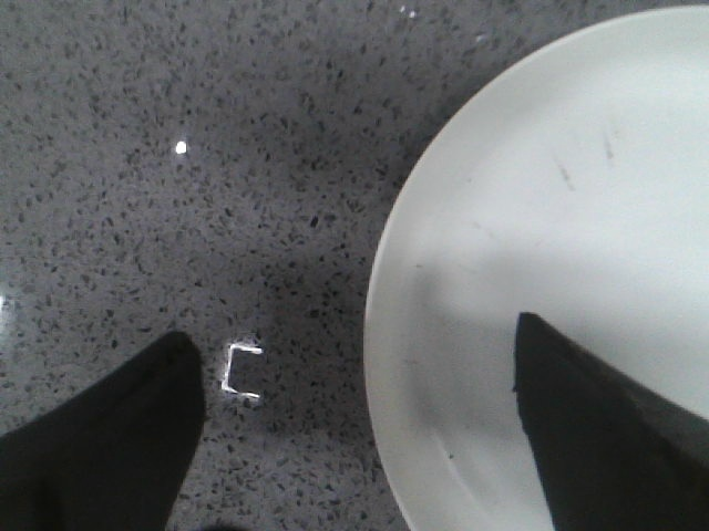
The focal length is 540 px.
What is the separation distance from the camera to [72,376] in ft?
0.557

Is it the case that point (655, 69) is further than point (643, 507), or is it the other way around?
point (655, 69)

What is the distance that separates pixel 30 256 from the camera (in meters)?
0.174

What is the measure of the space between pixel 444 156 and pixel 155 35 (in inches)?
4.03

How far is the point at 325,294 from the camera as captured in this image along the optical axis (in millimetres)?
167

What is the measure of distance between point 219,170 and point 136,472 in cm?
10.6

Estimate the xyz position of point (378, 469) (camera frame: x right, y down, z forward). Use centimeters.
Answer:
(0.7, 6.8, 16.2)

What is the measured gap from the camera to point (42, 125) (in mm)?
177

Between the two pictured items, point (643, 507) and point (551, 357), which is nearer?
point (643, 507)

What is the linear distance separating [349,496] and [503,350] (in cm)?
6.3

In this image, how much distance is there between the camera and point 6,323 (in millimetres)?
173

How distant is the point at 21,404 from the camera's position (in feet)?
0.559

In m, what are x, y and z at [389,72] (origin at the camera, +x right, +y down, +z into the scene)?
(0.011, -0.053, 0.170)

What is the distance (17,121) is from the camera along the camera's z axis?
0.178 metres

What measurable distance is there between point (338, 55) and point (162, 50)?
5.7 cm

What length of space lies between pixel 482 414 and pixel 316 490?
5.4cm

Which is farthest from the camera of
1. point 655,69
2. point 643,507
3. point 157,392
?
point 655,69

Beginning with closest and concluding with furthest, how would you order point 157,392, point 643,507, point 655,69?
point 643,507, point 157,392, point 655,69

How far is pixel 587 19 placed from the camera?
0.558ft

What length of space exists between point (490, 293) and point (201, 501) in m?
0.107

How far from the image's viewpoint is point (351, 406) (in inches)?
6.44

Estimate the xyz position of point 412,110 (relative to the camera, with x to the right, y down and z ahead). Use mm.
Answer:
(18, -41, 169)
